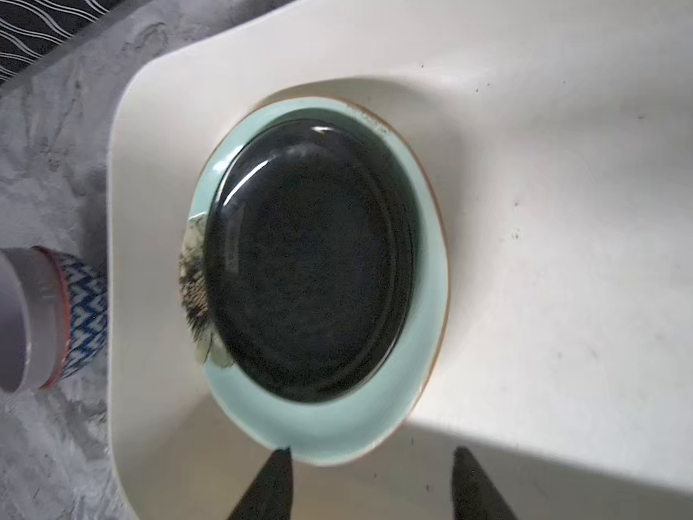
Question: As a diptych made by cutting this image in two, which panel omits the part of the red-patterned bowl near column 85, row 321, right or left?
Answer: right

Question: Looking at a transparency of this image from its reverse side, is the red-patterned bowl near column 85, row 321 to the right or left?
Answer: right

